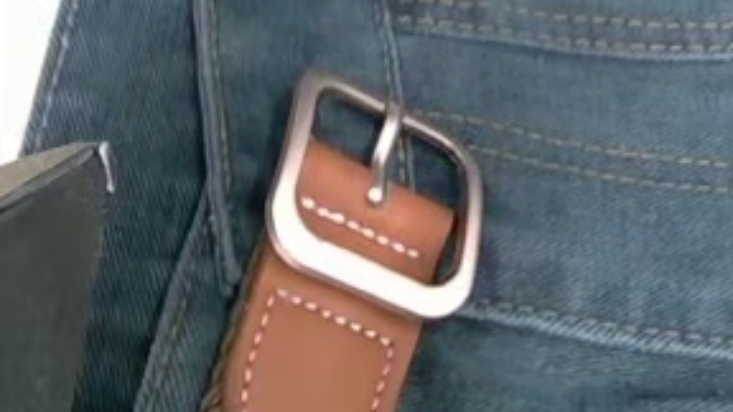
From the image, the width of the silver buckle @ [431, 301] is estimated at 4.1 cm.
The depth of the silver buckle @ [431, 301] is 18.0 cm.
